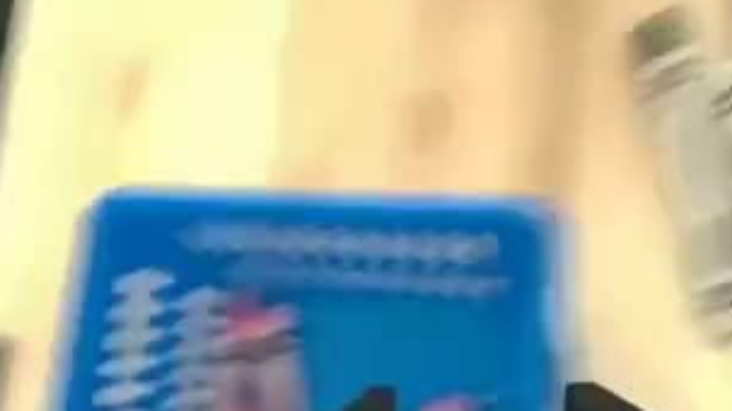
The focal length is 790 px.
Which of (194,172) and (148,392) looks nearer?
(148,392)

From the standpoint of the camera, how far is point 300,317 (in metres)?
0.23

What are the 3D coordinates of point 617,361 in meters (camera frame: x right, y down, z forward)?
(0.065, 0.040, 0.197)

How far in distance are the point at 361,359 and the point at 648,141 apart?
0.324 feet

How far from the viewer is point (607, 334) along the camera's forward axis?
20.0 centimetres

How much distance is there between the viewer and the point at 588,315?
0.20 meters

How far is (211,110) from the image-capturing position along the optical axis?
25.9 centimetres

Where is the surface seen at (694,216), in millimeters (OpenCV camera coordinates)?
(86, 3, 201)

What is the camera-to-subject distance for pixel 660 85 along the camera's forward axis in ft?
0.70

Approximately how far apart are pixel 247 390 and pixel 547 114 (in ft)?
0.38

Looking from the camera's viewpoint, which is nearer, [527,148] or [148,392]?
[148,392]

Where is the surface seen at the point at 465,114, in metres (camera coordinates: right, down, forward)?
(0.029, -0.026, 0.230)

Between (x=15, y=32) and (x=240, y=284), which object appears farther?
(x=15, y=32)

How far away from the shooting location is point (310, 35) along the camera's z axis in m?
0.26

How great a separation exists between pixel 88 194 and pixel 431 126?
117 millimetres

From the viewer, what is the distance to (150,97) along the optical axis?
0.878 ft

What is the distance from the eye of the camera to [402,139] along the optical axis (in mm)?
235

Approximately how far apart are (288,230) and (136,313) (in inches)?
1.78

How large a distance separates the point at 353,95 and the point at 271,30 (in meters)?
0.04

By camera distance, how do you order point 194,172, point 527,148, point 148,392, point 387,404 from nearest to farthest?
1. point 387,404
2. point 148,392
3. point 527,148
4. point 194,172

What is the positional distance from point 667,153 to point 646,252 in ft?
0.09

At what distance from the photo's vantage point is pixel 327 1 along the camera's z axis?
256 millimetres

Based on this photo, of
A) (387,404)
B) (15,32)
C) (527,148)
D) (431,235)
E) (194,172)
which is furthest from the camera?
(15,32)
